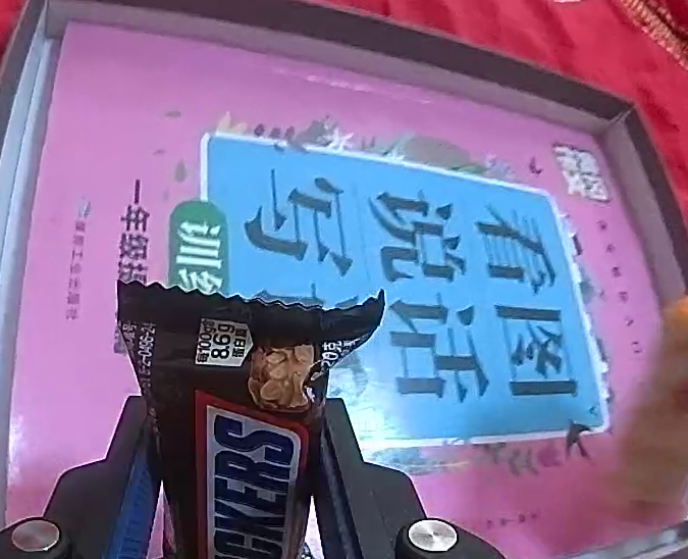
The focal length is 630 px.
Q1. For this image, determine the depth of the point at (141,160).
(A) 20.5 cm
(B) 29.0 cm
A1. (A)

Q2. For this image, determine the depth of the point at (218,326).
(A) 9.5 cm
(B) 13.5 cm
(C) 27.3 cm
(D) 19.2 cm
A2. (A)

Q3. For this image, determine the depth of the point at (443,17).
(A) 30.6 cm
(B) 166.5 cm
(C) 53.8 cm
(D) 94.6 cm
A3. (A)

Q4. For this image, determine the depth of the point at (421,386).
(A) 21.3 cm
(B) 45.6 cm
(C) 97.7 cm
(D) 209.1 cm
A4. (A)

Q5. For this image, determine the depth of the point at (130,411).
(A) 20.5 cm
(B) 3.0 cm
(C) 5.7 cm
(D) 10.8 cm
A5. (D)

